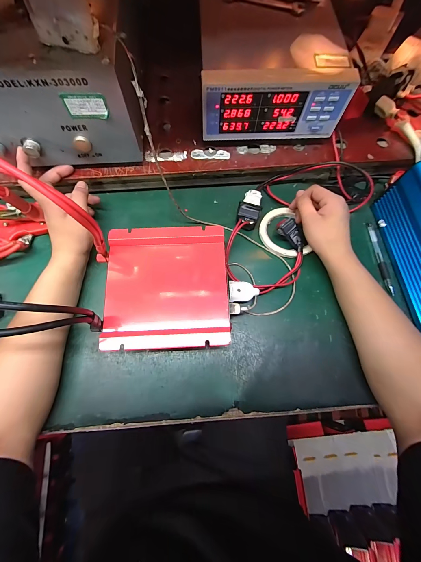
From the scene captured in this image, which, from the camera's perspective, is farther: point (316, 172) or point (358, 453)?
point (358, 453)

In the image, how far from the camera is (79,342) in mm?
368

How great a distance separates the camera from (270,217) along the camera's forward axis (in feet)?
1.400

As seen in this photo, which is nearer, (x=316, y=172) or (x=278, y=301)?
(x=278, y=301)

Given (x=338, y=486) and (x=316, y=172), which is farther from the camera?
(x=338, y=486)

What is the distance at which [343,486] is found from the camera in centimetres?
71.0

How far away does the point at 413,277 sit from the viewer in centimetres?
37.2

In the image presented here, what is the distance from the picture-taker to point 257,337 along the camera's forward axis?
37.3 centimetres

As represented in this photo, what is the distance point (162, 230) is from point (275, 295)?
0.679 ft

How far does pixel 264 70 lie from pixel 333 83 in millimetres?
93

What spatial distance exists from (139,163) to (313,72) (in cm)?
28.1

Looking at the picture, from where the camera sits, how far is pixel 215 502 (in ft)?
1.328

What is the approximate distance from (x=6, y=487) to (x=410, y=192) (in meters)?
0.619

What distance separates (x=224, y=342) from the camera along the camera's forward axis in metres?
0.304

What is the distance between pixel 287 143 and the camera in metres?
0.416

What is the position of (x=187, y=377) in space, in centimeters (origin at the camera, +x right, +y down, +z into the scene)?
(-3.5, 14.3, 35.3)

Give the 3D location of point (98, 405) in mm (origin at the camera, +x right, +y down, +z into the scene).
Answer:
(-159, 177, 340)

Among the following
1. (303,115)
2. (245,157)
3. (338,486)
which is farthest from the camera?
(338,486)

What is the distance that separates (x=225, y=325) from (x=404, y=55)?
624 mm

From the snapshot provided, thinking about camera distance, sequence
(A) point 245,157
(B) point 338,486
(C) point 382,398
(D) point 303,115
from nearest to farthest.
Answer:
(C) point 382,398 < (D) point 303,115 < (A) point 245,157 < (B) point 338,486

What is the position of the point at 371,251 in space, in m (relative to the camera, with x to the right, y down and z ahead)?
(0.283, -0.051, 0.419)

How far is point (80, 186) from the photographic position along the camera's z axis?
35.9 cm

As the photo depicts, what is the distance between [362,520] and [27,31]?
1.149 meters
